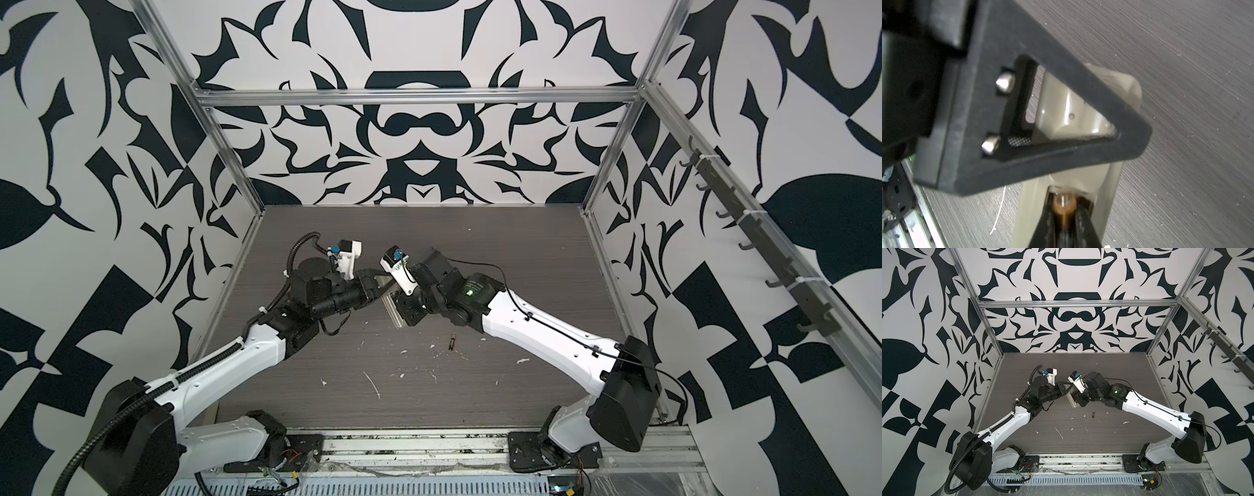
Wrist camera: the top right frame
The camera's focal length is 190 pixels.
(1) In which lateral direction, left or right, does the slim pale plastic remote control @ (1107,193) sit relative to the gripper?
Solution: Right.
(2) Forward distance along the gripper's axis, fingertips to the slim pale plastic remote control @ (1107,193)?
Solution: 0.5 cm.
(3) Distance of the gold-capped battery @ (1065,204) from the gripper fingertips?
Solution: 1.1 cm.
